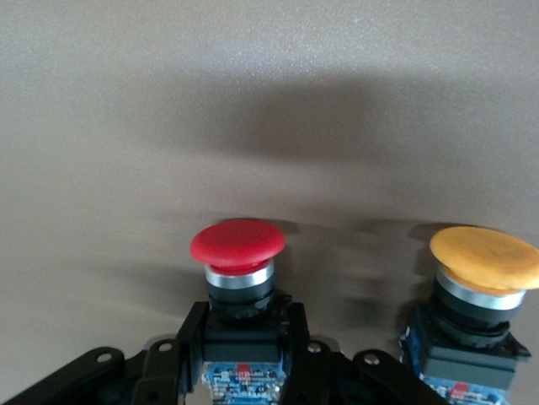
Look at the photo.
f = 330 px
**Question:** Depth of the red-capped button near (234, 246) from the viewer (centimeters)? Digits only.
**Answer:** 12.6

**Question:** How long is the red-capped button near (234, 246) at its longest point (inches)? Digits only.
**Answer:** 1.4

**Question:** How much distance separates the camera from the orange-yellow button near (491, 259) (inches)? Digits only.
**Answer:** 4.6

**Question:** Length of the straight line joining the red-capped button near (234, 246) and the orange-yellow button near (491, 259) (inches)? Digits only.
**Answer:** 3.7

